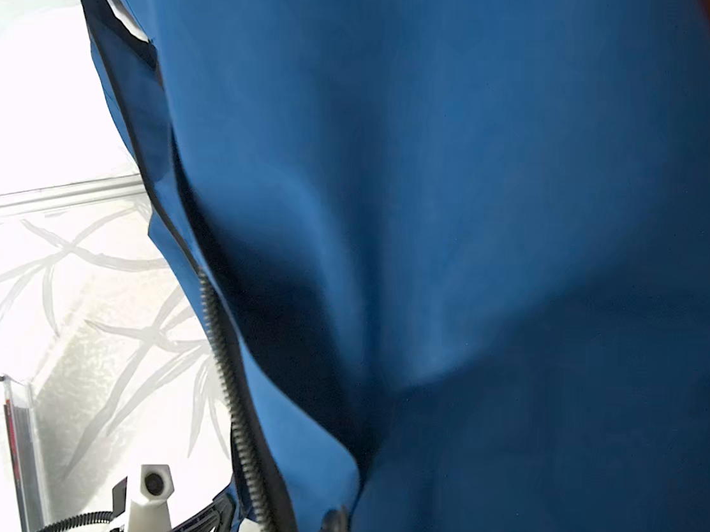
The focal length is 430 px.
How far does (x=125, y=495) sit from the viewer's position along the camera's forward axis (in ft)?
1.220

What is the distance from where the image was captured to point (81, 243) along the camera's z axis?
829 millimetres

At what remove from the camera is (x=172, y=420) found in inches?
30.77

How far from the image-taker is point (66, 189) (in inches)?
32.50

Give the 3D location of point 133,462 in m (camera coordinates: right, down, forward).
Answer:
(-0.394, 0.327, 0.741)

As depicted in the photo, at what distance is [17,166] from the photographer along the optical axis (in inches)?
29.01

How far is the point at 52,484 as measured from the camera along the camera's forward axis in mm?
693

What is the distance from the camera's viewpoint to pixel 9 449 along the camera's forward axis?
602 millimetres

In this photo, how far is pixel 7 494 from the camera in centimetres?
58.8

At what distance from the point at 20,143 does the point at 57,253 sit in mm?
201

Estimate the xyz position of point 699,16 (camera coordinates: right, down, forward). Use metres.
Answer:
(0.052, -0.035, 0.068)

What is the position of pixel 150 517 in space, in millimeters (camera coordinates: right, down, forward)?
(-179, 206, 363)

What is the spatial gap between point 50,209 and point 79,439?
415 mm

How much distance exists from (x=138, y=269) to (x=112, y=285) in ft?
0.178

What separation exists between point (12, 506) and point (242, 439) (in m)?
0.699

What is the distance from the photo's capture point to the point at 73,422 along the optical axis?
73.1 centimetres

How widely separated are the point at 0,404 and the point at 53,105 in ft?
1.407

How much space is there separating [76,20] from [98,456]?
2.091 ft
